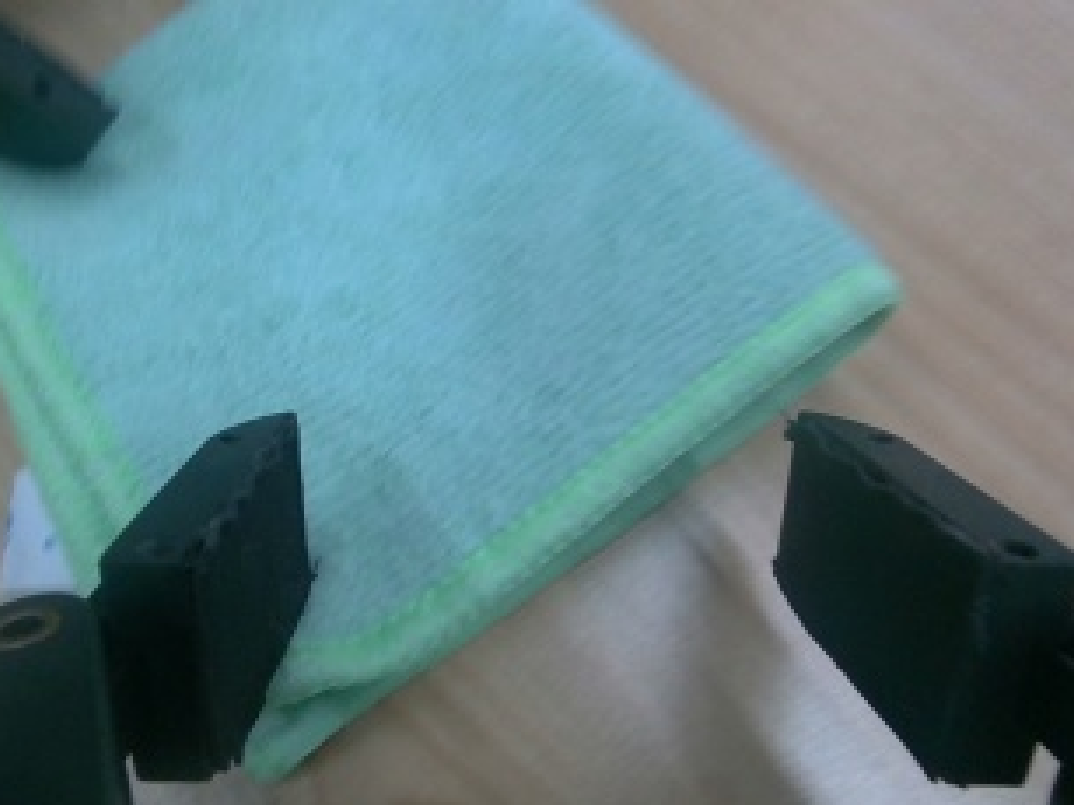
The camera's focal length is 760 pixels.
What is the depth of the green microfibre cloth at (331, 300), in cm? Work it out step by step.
Real span ~ 13.2 cm
Edges: (49, 503), (660, 65)
Apparent span = sqrt((660 - 49)**2 + (503 - 65)**2) = 752 px
Distance from the camera = focal length * real span / apparent span = 760 * 13.2 / 752 = 13.3 cm
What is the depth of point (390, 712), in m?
0.114
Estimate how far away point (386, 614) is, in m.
0.106
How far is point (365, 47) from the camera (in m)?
0.159
